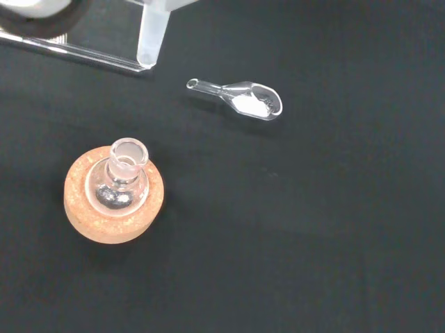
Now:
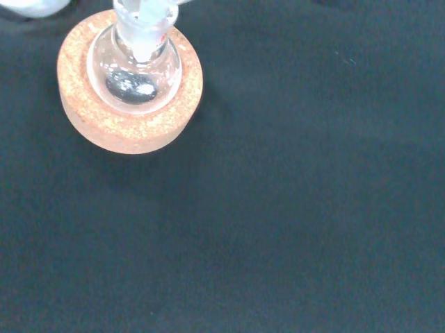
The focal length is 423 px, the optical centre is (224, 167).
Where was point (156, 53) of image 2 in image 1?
[132, 179]
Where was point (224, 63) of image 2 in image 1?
[181, 177]
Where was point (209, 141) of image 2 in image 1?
[169, 234]
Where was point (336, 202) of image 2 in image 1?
[263, 278]
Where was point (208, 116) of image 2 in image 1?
[168, 215]
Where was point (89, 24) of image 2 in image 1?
[87, 157]
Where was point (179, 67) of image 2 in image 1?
[147, 186]
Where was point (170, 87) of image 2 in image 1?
[140, 198]
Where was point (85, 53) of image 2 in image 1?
[84, 176]
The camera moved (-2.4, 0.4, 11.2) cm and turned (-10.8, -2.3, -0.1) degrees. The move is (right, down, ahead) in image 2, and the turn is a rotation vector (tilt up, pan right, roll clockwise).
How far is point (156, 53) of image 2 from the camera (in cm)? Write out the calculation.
Match in image 1: (132, 179)
Lens distortion: small
Without the rotation = (132, 179) rotated by (10.8, 2.3, 0.1) degrees = (149, 99)
Shift in y = 99 − 53 = 46 px
Pixels from centre = 99 − 167 = -68 px
Depth = (focal length × move down − pixels from centre × move ahead) / shift = (423 × 0.4 − (-68) × 11.2) / 46 = (169.2 − (-761.6)) / 46 = 930.8 / 46 = 20.2 cm
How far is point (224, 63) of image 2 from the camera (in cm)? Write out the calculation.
Match in image 1: (181, 177)
Lens distortion: small
Without the rotation = (181, 177) rotated by (10.8, 2.3, 0.1) degrees = (198, 97)
Shift in y = 97 − 63 = 34 px
Pixels from centre = 97 − 167 = -70 px
Depth = (focal length × move down − pixels from centre × move ahead) / shift = (423 × 0.4 − (-70) × 11.2) / 34 = (169.2 − (-784)) / 34 = 953.2 / 34 = 28.0 cm
